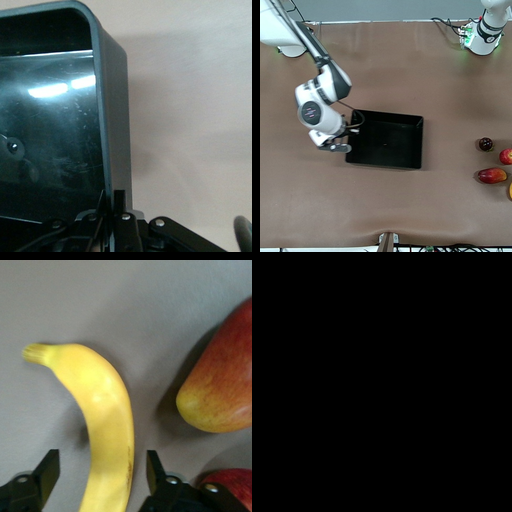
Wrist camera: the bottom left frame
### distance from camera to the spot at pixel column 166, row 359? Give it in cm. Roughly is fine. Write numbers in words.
eighteen centimetres

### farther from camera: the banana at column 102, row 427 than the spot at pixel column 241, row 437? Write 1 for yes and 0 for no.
0

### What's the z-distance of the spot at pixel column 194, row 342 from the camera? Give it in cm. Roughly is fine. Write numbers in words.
seventeen centimetres

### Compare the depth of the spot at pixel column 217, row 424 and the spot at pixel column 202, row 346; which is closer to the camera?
the spot at pixel column 217, row 424

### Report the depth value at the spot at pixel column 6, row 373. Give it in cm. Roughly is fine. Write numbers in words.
eighteen centimetres

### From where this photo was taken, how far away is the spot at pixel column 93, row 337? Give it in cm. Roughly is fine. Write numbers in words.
eighteen centimetres

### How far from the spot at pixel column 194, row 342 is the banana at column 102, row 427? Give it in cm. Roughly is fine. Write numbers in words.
ten centimetres

